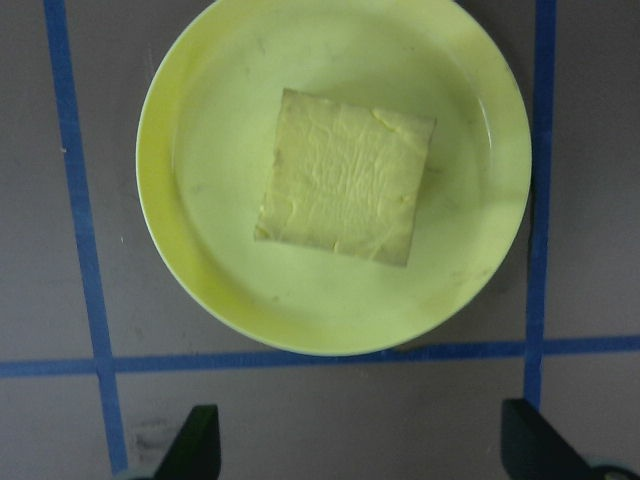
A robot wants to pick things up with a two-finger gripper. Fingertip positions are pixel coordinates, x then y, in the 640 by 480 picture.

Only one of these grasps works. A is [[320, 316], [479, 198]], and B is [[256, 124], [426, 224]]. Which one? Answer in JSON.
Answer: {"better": "B", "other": "slips"}

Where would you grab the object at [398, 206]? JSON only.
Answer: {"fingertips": [[250, 158], [431, 192]]}

